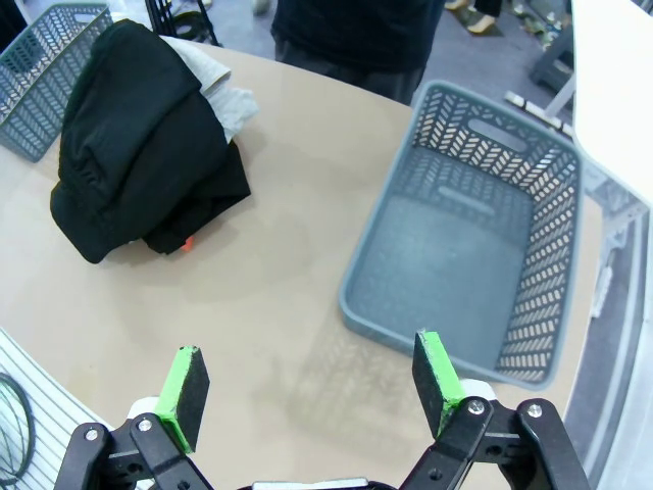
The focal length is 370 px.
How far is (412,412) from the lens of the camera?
0.40 m

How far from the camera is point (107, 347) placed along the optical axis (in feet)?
1.34

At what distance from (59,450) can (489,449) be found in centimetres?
71.9

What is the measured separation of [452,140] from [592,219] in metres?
0.27

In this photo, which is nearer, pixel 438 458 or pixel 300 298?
pixel 438 458

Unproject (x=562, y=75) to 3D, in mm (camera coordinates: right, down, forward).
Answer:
(1344, -1016, 1628)

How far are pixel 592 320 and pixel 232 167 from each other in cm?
161.9

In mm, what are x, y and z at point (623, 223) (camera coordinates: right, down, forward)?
(752, -78, 719)

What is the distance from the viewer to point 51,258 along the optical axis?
1.453ft

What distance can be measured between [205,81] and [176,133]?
0.272 feet

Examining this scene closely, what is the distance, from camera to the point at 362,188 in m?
0.49

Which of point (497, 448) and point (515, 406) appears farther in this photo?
point (515, 406)

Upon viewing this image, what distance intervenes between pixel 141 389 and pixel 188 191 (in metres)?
0.24

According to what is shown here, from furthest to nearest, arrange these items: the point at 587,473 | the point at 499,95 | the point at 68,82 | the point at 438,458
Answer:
the point at 499,95
the point at 587,473
the point at 68,82
the point at 438,458

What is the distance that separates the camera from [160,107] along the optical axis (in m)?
0.32

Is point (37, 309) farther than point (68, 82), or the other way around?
point (68, 82)

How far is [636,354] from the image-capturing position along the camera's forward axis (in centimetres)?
123.1

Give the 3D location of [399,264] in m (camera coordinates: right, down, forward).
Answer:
(0.090, 0.013, 0.450)

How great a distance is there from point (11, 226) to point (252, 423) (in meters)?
0.51

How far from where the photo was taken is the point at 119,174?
0.33 meters

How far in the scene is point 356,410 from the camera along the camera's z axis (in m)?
0.40

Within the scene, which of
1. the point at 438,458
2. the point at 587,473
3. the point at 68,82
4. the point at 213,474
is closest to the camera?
the point at 438,458

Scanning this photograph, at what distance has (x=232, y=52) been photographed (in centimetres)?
57.3
